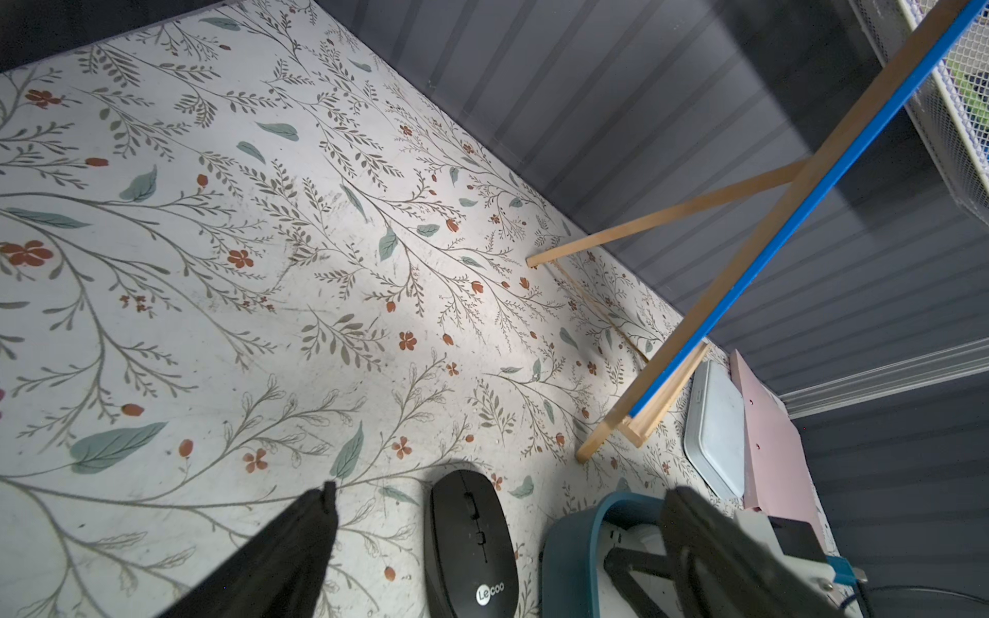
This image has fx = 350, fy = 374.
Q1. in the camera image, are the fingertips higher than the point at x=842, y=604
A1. Yes.

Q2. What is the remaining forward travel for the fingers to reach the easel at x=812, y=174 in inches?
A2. Roughly 5.4 inches.

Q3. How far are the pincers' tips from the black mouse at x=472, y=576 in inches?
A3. The gap is 6.1 inches.

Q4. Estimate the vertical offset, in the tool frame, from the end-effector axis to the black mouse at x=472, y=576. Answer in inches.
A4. Move the gripper 5.6 inches down.

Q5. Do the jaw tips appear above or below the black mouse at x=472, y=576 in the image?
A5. The jaw tips appear above the black mouse at x=472, y=576 in the image.

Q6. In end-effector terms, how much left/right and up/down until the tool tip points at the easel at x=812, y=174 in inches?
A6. Go 6.8 inches right and 2.5 inches up.

